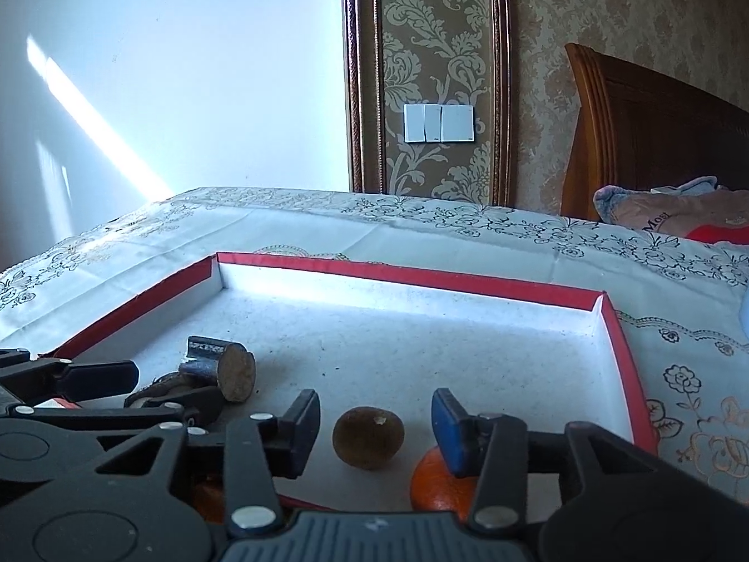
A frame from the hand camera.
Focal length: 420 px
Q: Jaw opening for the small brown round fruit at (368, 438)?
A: Approx. 3.1cm.
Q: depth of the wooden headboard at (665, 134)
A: Approx. 101.9cm.
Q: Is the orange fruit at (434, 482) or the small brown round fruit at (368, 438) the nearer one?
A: The orange fruit.
